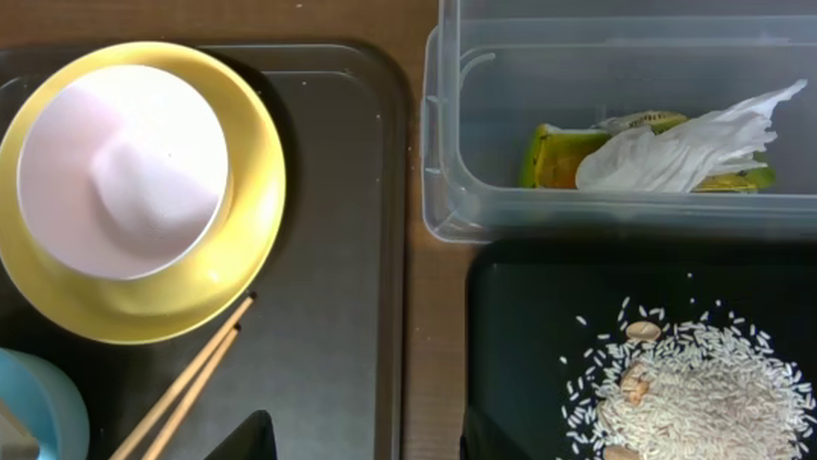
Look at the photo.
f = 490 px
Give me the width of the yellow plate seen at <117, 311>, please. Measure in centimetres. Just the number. 18.7
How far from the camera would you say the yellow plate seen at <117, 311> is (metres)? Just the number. 0.307
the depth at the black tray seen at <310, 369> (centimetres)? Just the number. 29.9
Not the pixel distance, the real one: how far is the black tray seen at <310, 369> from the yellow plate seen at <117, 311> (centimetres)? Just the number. 12.7
